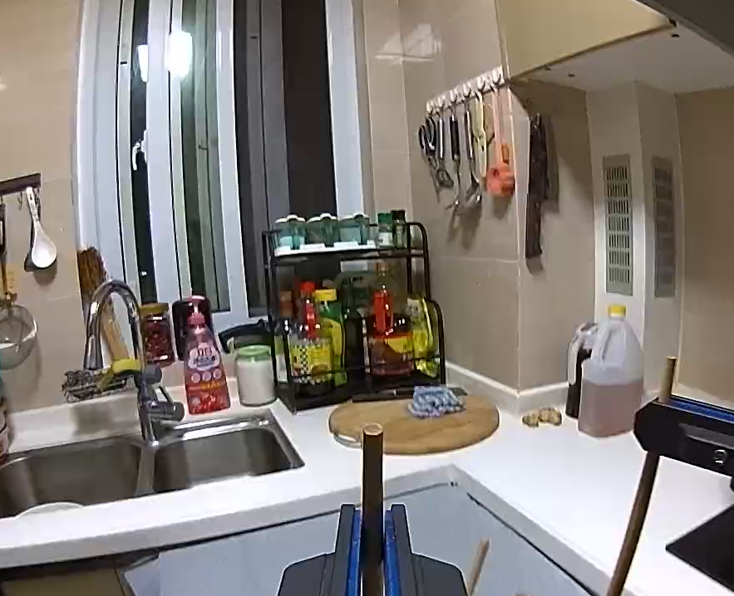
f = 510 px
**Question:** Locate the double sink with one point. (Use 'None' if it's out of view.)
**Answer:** 141,466

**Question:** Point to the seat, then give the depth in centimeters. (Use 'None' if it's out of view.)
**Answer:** None

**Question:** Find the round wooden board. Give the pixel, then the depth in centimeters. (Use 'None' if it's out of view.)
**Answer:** 412,427, 96.3 centimeters

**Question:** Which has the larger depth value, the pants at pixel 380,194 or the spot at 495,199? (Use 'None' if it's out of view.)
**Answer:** None

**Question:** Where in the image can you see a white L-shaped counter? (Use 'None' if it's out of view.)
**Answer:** 549,483

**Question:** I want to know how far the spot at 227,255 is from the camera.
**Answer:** approximately 134.0 centimeters

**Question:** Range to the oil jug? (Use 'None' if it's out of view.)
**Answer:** approximately 87.0 centimeters

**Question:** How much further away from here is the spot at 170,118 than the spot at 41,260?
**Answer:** approximately 21.5 centimeters

